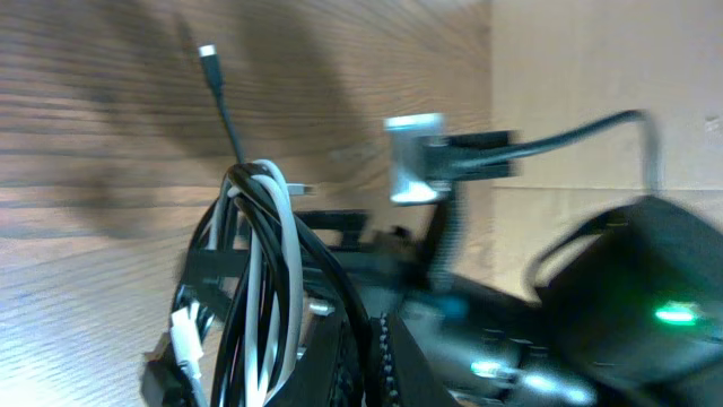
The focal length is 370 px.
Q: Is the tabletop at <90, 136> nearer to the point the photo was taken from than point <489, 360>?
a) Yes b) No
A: b)
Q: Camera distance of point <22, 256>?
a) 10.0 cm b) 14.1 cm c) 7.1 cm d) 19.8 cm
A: d)
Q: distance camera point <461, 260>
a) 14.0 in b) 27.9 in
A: b)
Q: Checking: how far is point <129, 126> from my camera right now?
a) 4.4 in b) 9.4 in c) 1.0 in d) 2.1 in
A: b)
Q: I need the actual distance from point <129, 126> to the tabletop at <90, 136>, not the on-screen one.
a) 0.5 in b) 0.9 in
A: b)
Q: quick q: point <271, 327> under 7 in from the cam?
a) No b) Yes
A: b)
